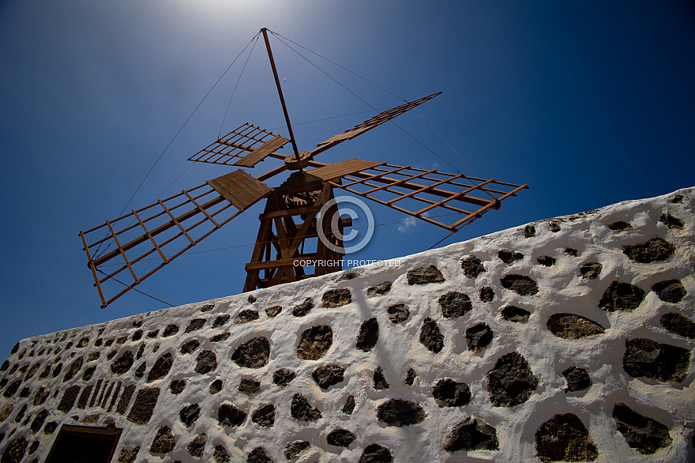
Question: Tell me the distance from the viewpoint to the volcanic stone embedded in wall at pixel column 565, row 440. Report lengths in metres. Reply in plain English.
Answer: Measured from the camera, the volcanic stone embedded in wall at pixel column 565, row 440 is 1.97 m away.

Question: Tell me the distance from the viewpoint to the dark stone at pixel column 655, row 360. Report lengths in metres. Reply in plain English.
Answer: Measured from the camera, the dark stone at pixel column 655, row 360 is 1.95 m away.

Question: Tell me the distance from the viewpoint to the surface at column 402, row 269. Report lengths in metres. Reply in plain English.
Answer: Measured from the camera, the surface at column 402, row 269 is 2.82 m away.

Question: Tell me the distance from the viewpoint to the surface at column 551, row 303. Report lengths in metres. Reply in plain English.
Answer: Measured from the camera, the surface at column 551, row 303 is 2.27 m away.

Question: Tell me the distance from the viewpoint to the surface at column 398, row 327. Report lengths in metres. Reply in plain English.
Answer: Measured from the camera, the surface at column 398, row 327 is 2.54 m away.

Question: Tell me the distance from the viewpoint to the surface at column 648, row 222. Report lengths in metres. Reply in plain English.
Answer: Measured from the camera, the surface at column 648, row 222 is 2.21 m away.

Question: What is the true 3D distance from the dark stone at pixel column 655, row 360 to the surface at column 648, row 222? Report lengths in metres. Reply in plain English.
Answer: Measured point to point, the dark stone at pixel column 655, row 360 and the surface at column 648, row 222 are 0.75 m apart.

